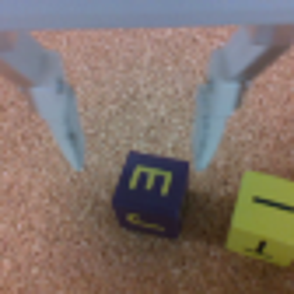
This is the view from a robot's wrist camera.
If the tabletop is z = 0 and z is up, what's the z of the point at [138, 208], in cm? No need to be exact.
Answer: 3
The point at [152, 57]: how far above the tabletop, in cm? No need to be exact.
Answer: 0
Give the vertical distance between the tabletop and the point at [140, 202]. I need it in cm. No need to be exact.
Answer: 3
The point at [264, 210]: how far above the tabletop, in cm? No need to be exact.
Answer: 4
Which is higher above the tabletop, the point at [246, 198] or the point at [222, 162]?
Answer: point at [246, 198]
